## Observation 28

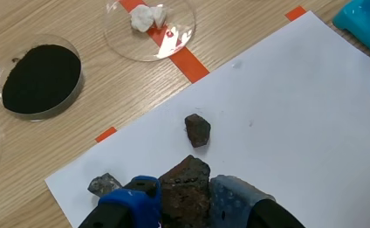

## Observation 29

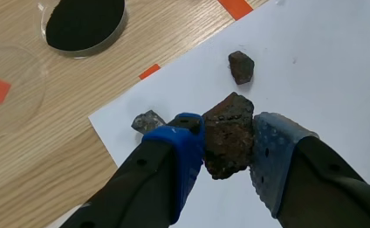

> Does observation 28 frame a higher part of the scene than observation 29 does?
yes
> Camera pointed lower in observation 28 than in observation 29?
no
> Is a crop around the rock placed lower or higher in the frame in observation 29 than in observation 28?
higher
